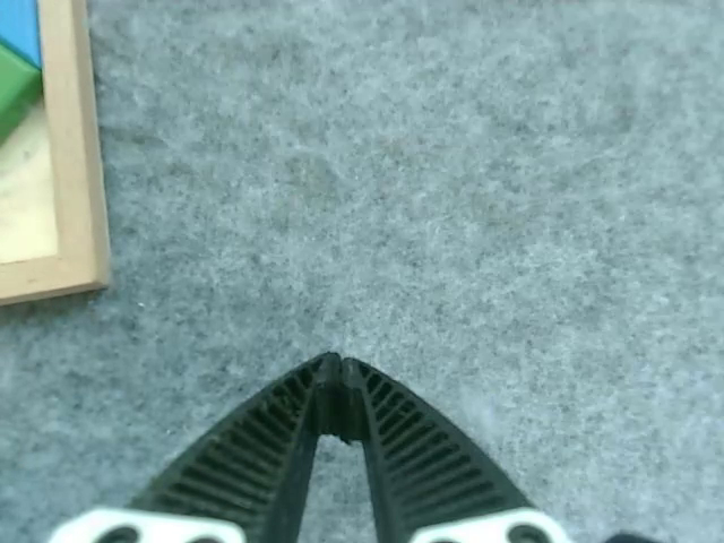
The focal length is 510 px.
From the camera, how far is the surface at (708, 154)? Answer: 5.6 in
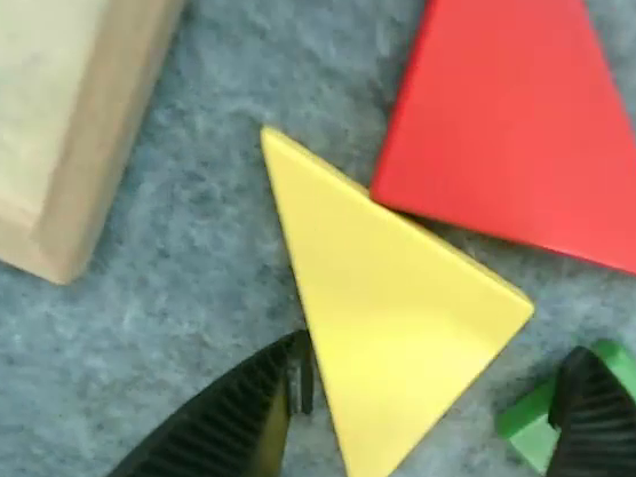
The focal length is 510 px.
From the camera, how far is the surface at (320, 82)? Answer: 4.0 in
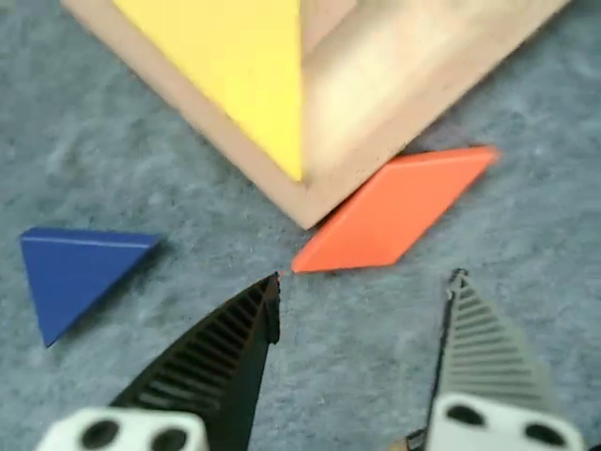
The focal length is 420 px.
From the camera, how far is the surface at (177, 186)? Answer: 5.7 in
